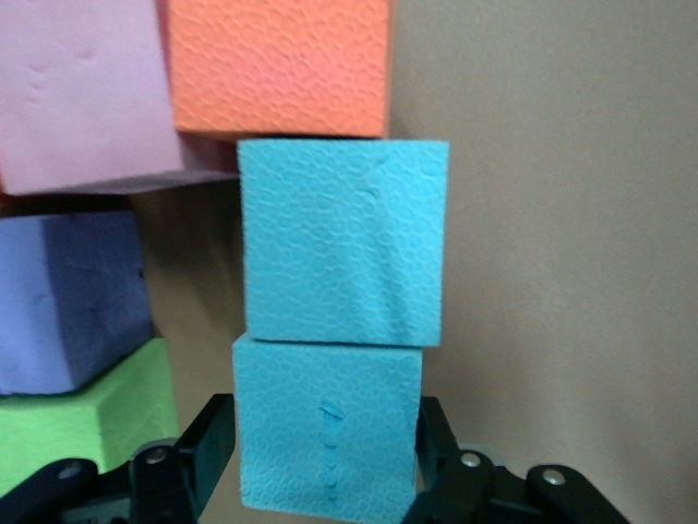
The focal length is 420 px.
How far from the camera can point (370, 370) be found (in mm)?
129

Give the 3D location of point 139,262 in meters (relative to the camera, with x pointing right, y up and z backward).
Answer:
(-0.096, 0.002, -0.189)

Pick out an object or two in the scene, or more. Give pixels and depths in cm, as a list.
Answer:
- orange block [278,66]: 11.3 cm
- light blue block [328,438]: 13.5 cm

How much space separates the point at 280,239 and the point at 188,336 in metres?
0.10

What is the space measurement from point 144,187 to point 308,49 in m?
0.09

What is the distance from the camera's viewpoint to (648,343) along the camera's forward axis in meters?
0.18

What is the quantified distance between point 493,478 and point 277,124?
109 mm

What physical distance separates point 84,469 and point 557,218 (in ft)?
0.59

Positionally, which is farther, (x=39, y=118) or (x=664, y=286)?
(x=664, y=286)

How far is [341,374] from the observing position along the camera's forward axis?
130 millimetres

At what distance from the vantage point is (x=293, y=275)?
12.5cm

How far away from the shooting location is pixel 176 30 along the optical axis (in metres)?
0.11

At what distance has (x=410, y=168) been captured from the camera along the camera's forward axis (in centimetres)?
11.5

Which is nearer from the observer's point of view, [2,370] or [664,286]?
[2,370]

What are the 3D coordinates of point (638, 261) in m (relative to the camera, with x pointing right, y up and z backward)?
(0.117, 0.002, -0.172)

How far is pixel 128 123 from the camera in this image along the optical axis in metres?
0.12

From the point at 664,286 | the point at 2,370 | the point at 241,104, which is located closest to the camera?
the point at 241,104

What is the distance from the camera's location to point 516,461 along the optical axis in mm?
193
